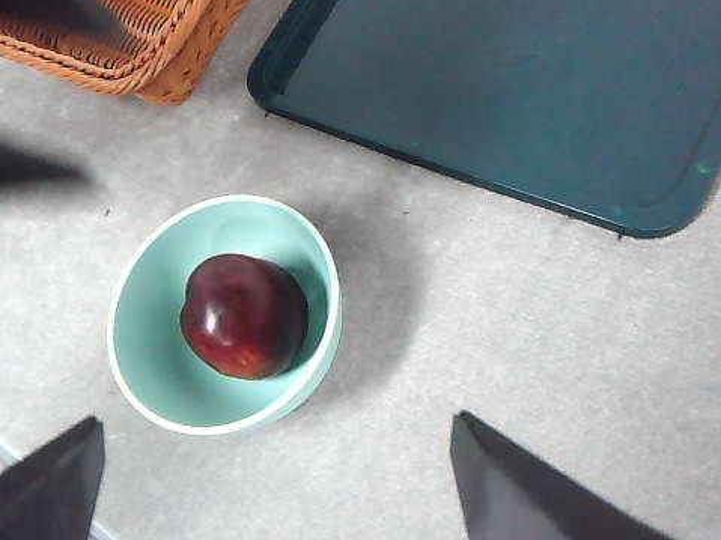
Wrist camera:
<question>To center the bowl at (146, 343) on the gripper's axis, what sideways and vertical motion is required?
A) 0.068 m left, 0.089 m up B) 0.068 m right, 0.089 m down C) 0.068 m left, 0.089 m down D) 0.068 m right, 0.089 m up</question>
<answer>C)</answer>
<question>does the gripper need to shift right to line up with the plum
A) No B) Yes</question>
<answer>A)</answer>
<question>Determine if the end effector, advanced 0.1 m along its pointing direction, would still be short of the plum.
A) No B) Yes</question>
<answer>B)</answer>
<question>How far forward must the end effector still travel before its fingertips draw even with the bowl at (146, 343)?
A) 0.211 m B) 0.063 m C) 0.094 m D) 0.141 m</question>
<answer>A)</answer>
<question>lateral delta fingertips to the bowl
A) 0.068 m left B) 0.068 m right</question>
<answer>A)</answer>
